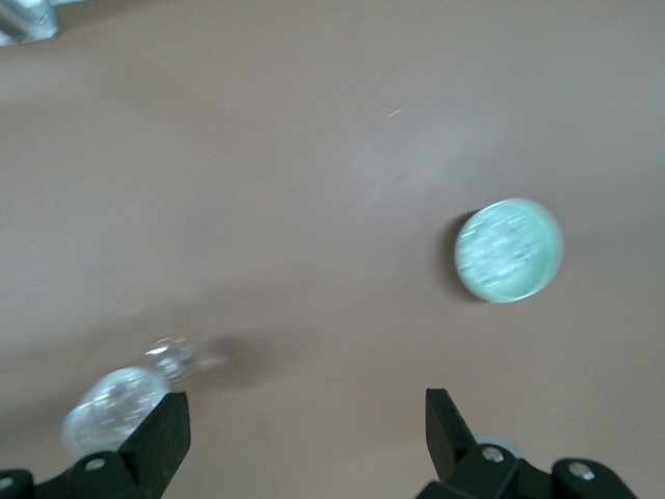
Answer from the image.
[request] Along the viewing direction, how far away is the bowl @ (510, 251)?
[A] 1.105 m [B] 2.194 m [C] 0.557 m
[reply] [C] 0.557 m
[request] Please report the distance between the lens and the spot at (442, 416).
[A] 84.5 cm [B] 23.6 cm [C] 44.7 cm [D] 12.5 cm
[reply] [D] 12.5 cm
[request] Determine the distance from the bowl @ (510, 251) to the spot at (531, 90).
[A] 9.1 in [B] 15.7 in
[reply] [A] 9.1 in
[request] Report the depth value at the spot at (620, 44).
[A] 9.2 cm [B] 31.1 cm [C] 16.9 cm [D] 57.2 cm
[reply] [D] 57.2 cm
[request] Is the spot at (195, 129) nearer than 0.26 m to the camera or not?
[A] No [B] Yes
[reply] [A] No
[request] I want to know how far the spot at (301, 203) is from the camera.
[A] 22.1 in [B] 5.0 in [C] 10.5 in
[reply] [A] 22.1 in
